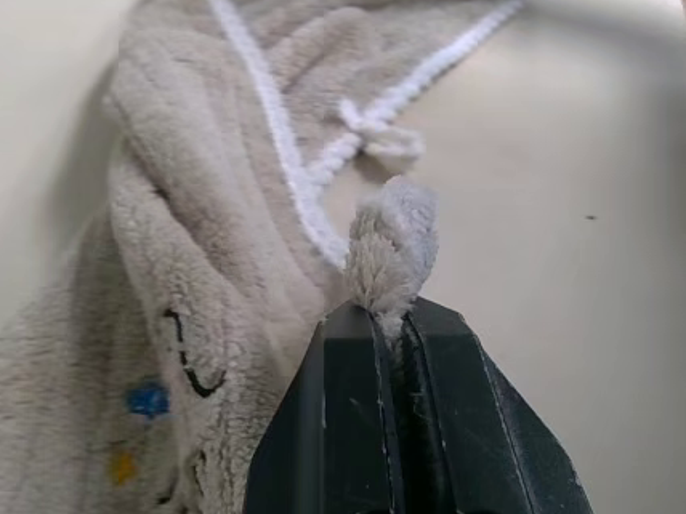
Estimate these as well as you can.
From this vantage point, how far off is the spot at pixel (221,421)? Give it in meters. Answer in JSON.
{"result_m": 0.102}
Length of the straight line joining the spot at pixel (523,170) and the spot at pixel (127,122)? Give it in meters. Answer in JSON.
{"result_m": 0.149}
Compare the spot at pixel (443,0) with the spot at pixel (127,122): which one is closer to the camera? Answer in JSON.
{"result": "spot at pixel (127,122)"}
